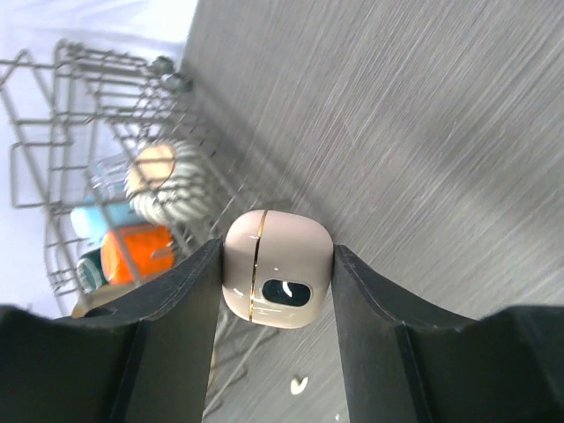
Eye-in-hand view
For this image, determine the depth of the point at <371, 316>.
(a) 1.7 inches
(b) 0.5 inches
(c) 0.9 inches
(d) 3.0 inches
(d)
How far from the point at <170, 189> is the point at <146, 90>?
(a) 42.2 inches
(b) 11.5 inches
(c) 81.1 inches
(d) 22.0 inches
(b)
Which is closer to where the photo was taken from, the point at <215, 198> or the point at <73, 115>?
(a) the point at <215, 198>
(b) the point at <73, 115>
(a)
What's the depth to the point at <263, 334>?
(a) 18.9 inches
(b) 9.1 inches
(a)
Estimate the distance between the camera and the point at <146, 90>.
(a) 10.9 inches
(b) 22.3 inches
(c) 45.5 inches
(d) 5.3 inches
(b)
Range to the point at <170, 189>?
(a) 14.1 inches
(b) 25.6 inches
(a)
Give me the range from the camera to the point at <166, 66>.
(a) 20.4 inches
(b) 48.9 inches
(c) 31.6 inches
(a)
